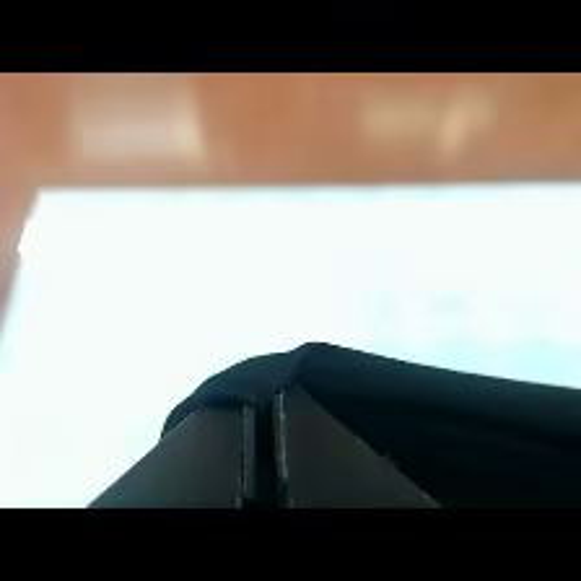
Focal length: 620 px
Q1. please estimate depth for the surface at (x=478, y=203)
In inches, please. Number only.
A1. 28.3

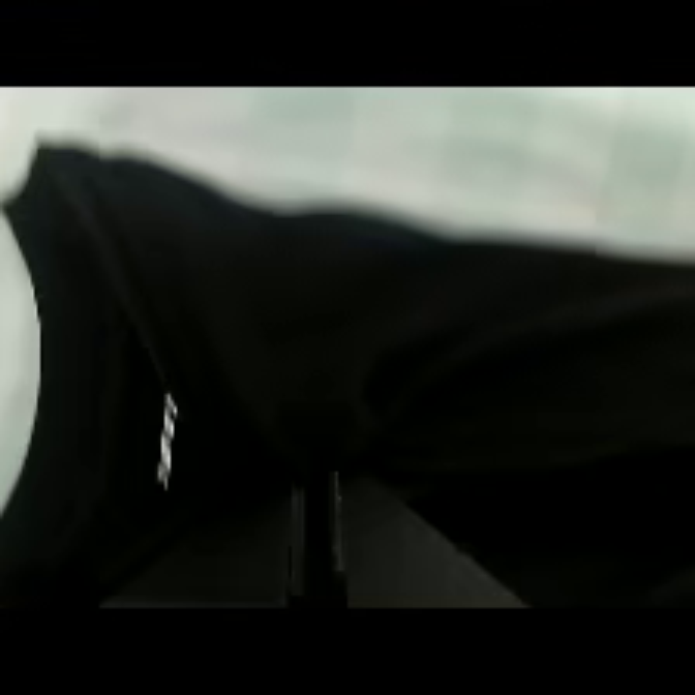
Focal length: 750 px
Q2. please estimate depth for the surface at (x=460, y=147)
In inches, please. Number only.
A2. 11.1

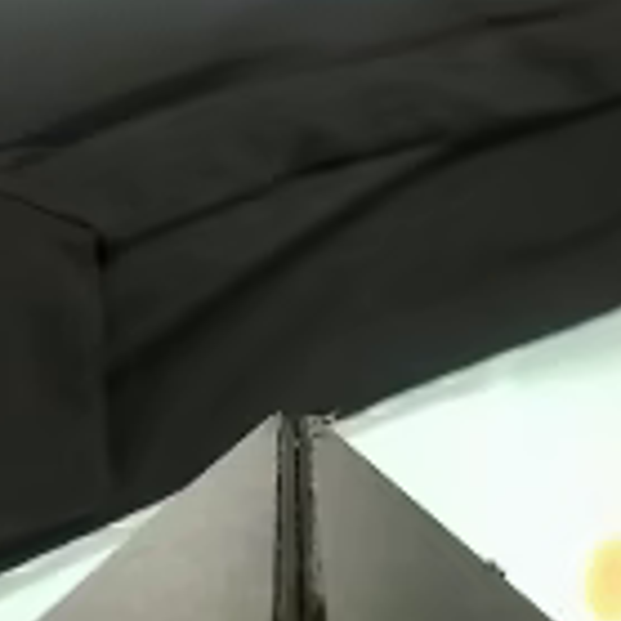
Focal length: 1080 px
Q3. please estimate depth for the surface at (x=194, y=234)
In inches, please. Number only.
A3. 14.0

